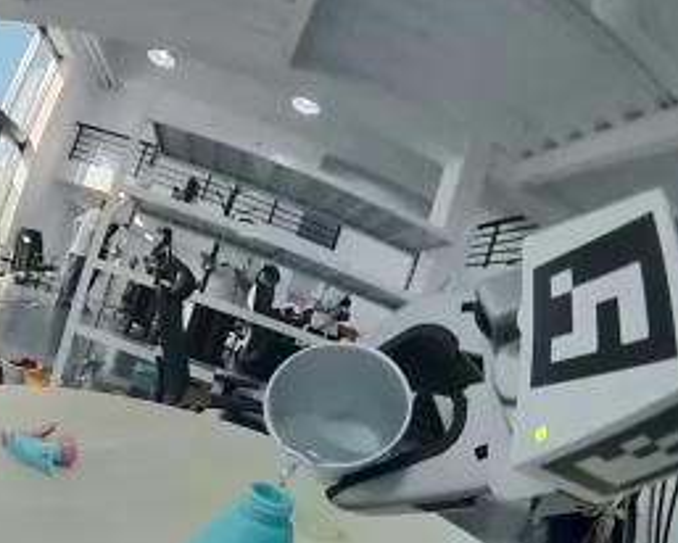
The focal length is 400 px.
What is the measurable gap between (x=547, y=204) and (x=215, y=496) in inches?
143.63

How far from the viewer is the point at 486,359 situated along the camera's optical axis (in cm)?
19.0

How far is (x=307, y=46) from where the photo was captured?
278.1 cm

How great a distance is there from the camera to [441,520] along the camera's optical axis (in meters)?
0.692

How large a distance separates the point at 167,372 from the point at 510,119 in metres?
2.781

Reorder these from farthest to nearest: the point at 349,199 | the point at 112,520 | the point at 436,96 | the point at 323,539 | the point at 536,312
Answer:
the point at 436,96 > the point at 349,199 > the point at 323,539 > the point at 112,520 > the point at 536,312

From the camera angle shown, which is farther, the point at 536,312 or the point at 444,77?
the point at 444,77

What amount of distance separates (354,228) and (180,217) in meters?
1.237

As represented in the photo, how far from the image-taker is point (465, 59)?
2.506m

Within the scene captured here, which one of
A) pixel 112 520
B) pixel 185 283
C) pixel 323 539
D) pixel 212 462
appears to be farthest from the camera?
pixel 185 283

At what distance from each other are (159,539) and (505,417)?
0.308 m

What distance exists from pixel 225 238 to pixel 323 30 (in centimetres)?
150.0

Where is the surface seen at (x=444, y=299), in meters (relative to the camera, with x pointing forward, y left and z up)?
(0.229, -0.058, -0.014)

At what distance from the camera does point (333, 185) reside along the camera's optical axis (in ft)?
7.607

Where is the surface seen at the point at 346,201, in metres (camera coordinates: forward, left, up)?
(2.498, -0.052, 0.415)

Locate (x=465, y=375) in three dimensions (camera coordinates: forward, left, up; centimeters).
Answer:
(21.8, -7.1, -5.4)

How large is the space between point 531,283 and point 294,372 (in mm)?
126

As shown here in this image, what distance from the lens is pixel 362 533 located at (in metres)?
0.484

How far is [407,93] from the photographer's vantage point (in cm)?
301.2

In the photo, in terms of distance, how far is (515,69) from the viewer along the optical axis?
243.2 cm

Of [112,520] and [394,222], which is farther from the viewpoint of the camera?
[394,222]

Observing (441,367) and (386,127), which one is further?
(386,127)

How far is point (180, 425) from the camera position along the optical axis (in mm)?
627
